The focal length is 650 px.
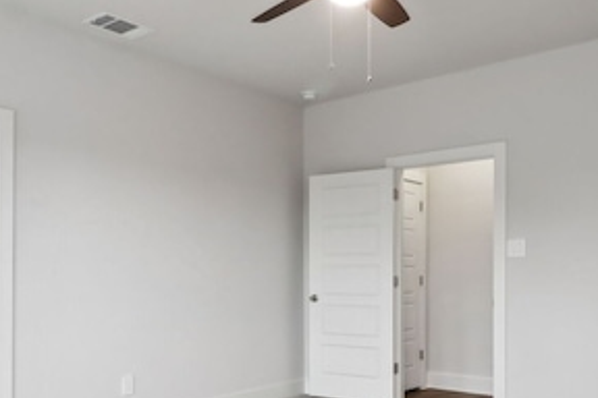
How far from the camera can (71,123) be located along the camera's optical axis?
423 centimetres

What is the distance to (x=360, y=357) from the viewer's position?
5573 mm

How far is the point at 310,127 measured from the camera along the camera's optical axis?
628 cm

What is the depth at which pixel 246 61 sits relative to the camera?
4.96 meters

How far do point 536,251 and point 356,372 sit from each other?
181cm

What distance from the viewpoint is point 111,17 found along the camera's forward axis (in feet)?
13.4

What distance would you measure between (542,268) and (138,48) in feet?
10.9

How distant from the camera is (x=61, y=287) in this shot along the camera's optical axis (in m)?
4.03

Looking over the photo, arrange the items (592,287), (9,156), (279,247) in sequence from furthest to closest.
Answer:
(279,247)
(592,287)
(9,156)

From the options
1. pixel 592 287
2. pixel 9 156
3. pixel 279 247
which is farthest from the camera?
pixel 279 247

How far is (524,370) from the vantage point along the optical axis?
15.8 feet

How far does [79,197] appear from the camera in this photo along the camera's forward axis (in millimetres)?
4211

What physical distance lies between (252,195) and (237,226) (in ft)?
1.12

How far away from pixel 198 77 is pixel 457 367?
3760mm

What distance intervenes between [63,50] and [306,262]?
9.31 ft

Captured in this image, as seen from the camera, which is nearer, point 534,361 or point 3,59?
point 3,59

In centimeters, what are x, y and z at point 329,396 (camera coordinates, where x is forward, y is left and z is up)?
(568, -27, -179)

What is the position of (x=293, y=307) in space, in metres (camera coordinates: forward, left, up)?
(5.92, 0.05, -1.02)

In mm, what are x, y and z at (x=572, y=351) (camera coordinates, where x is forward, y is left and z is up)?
(4655, -1953, -1104)

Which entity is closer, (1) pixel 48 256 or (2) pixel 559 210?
(1) pixel 48 256

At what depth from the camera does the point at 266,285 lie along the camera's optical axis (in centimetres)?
565

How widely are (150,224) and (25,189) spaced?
98cm
